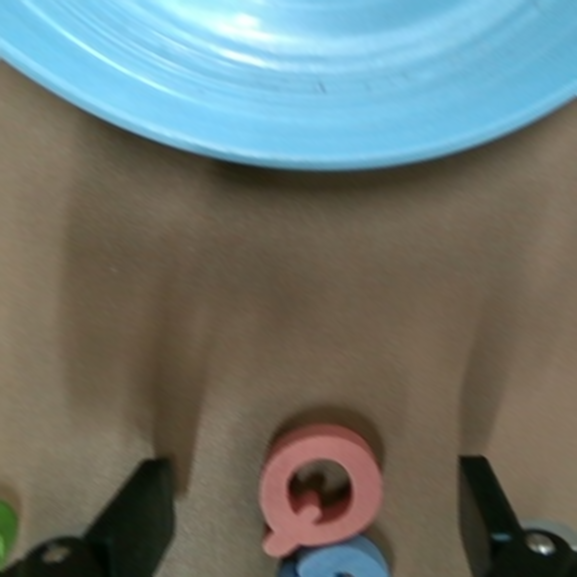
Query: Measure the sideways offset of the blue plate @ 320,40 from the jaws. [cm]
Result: Right by 0.3cm
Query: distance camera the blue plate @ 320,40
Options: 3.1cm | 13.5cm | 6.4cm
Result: 13.5cm
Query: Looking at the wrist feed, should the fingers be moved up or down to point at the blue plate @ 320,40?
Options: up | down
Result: up
